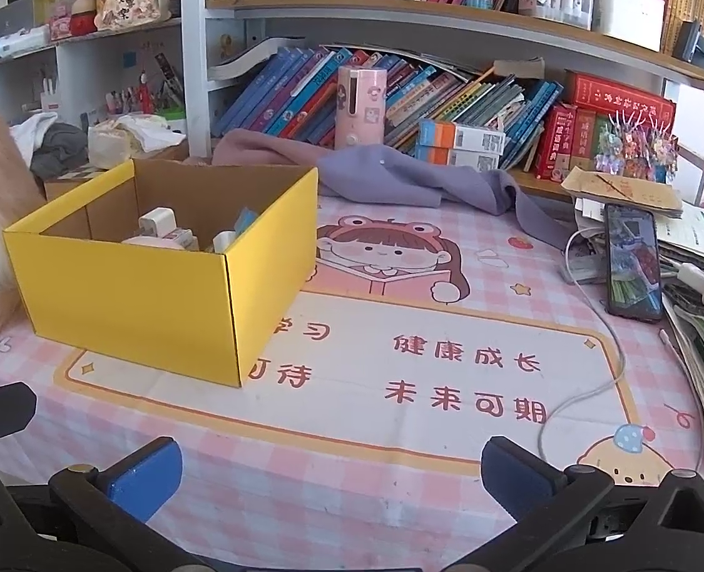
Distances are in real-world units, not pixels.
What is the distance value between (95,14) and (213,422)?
3.199 ft

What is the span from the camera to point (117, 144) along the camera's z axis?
2.211 ft

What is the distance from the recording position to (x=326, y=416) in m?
0.34

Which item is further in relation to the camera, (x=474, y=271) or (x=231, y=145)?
(x=231, y=145)

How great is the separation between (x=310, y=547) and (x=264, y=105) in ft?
2.59

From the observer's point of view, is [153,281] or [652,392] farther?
[652,392]

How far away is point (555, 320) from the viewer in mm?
474

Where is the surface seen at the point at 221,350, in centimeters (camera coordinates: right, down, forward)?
(-10.0, 4.9, 34.5)

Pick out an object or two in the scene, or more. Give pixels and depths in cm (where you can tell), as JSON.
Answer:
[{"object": "white cable", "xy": [622, 363]}, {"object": "pink checked tablecloth", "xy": [345, 477], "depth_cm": 29.4}, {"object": "yellow cardboard box", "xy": [137, 289], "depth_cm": 32.9}, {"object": "phone", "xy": [633, 264], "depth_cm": 51.0}, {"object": "purple cloth", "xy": [408, 176], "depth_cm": 72.4}, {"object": "white plug", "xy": [156, 223], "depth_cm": 44.6}]

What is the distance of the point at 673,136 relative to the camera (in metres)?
0.72

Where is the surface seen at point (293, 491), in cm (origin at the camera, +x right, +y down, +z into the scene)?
(-3.9, 14.0, 29.6)

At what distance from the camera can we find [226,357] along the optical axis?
34.7 cm

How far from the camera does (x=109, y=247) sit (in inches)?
12.38

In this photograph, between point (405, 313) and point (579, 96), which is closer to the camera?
point (405, 313)

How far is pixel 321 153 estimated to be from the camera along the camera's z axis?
0.73 meters

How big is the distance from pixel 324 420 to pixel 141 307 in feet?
0.55

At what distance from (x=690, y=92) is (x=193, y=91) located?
1.05 metres

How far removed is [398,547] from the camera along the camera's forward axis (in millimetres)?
301
